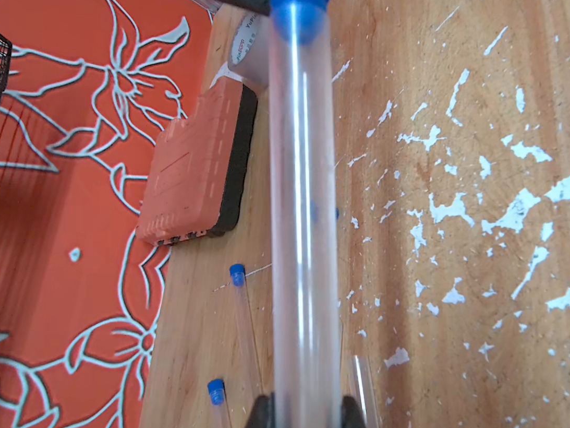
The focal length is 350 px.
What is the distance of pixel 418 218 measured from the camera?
0.760 feet

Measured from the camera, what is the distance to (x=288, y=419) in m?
0.07

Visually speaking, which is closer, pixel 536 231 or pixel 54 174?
pixel 536 231

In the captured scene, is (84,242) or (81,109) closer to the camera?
(84,242)

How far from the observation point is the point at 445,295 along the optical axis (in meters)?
0.20

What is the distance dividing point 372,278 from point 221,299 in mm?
238

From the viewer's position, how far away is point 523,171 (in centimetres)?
18.3

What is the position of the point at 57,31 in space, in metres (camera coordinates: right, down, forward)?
(-0.387, -0.295, 0.645)

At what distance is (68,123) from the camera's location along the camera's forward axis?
2.049 feet

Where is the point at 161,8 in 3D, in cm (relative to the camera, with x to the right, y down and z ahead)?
(-25.8, -40.9, 77.8)

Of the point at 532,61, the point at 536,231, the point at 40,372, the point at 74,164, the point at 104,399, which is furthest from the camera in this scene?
the point at 74,164

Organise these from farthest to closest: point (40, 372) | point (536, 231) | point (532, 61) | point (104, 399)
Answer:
point (104, 399) > point (40, 372) > point (532, 61) > point (536, 231)

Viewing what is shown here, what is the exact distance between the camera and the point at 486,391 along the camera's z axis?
0.17 metres

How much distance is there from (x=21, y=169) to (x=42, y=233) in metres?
0.10

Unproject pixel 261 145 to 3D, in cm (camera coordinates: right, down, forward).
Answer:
(-2.8, -8.2, 45.5)

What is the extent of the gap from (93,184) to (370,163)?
0.52 metres

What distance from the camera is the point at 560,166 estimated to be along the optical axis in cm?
16.8

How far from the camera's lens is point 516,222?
0.18 m

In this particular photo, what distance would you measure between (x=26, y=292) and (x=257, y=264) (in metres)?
0.38

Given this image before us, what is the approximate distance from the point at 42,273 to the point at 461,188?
59.0 cm

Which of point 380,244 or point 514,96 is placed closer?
point 514,96

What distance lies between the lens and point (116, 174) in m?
0.65

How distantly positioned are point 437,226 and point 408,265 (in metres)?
0.03
